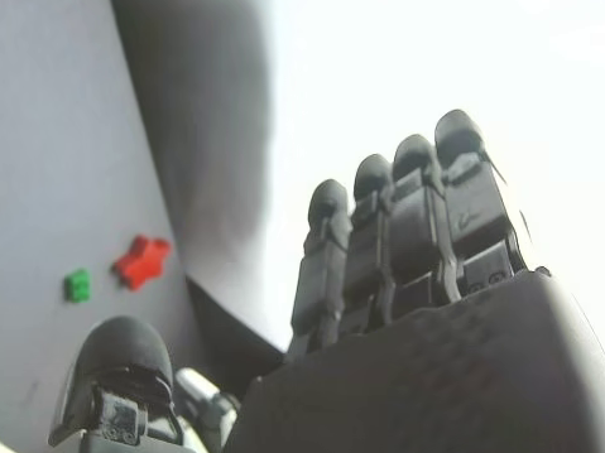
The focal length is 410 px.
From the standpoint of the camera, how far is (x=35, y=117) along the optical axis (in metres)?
0.284

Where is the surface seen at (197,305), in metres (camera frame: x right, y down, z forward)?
(-0.157, 0.120, 0.632)

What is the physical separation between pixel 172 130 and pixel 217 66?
0.105 m

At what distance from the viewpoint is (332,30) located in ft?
0.854

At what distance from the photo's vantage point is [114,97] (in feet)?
1.085

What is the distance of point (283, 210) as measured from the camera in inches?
16.02

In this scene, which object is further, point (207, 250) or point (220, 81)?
point (207, 250)

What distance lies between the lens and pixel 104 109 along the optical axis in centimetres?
32.8

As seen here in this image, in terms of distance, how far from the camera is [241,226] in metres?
0.453

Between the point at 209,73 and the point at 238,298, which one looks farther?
the point at 238,298

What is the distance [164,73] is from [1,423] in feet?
1.132

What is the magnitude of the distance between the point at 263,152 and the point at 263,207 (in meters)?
0.067

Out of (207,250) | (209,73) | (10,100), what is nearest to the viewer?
(10,100)

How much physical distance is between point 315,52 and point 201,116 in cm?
14.2

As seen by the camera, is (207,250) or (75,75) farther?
(207,250)

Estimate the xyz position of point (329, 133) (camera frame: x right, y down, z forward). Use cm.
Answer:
(2.0, -7.0, 31.8)

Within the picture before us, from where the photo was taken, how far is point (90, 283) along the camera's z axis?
403 millimetres

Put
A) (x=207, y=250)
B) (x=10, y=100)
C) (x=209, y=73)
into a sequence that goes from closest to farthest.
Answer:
(x=10, y=100)
(x=209, y=73)
(x=207, y=250)

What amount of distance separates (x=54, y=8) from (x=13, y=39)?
3.1cm

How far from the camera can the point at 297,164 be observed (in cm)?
35.8

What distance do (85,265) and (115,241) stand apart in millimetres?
34

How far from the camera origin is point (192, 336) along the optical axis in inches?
26.41

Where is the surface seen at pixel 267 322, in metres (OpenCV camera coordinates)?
(-0.047, 0.127, 0.546)
